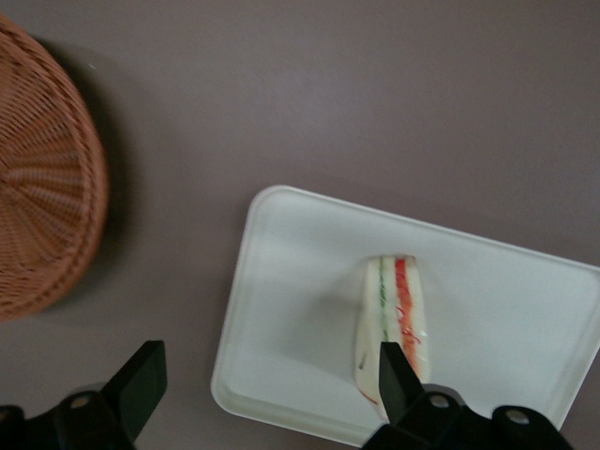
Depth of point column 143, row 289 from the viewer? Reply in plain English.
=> The depth is 39.5 cm.
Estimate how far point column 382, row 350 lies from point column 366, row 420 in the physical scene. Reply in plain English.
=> The distance is about 32.1 cm.
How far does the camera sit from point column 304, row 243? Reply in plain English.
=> Approximately 37.2 cm.
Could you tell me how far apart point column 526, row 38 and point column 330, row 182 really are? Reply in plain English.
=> Looks like 21.6 cm.
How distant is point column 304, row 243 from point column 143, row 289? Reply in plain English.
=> Just about 18.3 cm.
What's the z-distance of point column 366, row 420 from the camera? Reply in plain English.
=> It's 40.8 cm away.
